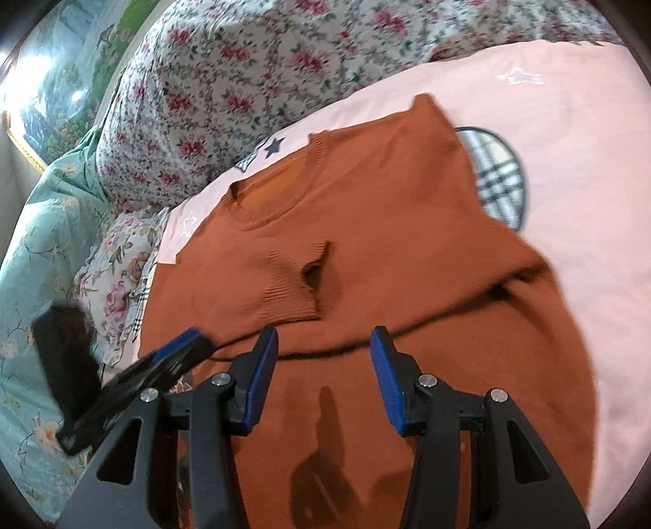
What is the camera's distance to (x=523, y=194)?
13.1 cm

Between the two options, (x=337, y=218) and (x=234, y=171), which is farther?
(x=234, y=171)

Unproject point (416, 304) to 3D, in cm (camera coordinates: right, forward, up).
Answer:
(5.9, 14.8, -2.3)

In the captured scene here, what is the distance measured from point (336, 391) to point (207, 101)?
0.47 metres

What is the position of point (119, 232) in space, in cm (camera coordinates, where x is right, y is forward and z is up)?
(-57.2, 52.8, 9.9)

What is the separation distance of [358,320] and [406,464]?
4.07 inches

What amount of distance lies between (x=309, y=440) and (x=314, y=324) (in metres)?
0.09

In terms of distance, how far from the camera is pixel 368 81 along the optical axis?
0.30 metres

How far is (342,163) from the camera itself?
26.1cm

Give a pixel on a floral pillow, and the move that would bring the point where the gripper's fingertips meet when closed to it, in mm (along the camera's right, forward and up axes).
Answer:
(117, 260), offset (-548, 376, 55)

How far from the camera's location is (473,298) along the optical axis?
0.12m

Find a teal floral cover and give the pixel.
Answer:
[36,252]

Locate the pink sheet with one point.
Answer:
[570, 134]

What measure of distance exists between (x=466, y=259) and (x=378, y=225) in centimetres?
8.5

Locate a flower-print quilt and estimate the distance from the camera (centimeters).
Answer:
(252, 73), 30.2 centimeters

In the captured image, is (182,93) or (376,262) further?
(182,93)

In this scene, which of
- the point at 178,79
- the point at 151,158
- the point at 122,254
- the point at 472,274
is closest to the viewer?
the point at 472,274

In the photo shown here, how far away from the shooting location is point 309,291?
213 millimetres

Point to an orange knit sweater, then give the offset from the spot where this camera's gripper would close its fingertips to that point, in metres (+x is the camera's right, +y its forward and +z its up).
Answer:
(386, 227), offset (0.051, 0.065, 0.068)

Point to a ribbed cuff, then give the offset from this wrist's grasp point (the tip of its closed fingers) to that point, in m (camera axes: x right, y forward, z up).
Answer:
[295,285], offset (-0.025, 0.097, 0.020)

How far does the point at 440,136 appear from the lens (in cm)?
18.1

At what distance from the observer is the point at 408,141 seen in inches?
8.29

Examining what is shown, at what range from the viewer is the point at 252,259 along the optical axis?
285mm
